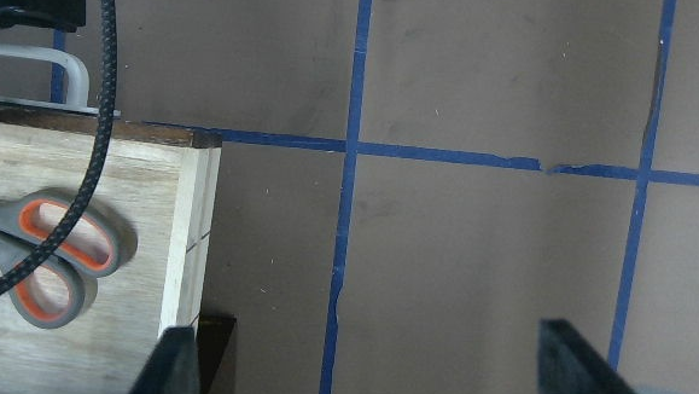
Does reaching the scissors located at (6,231) mean moving the hand left or right? Tell me briefly.
=> Left, as far as I can tell.
Quick check: fingertips to the scissors located at (6,231), along the approach axis, how far? Measure in cm. Tell me briefly.
=> 17.9 centimetres more.
